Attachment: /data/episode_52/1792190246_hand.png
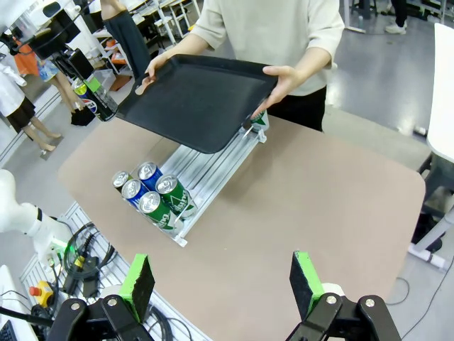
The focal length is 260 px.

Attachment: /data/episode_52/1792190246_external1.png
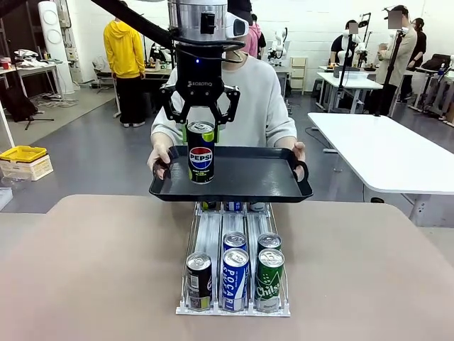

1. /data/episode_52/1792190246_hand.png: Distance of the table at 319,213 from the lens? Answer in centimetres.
56.8 centimeters
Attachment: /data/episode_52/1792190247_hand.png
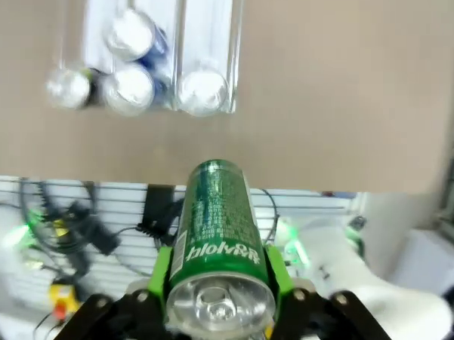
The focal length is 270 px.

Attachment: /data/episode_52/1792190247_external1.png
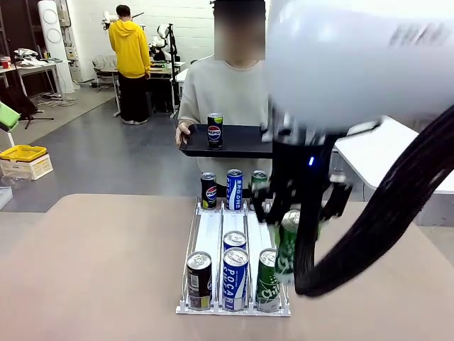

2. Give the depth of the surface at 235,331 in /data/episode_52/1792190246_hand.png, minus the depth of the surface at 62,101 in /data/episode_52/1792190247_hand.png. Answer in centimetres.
20.7 centimeters
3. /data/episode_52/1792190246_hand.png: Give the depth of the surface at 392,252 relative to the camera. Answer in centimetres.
46.7 centimeters
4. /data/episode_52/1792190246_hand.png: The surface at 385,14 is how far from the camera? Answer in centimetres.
274.8 centimeters
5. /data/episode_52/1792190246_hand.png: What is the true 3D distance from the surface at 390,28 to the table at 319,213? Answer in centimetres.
321.6 centimeters
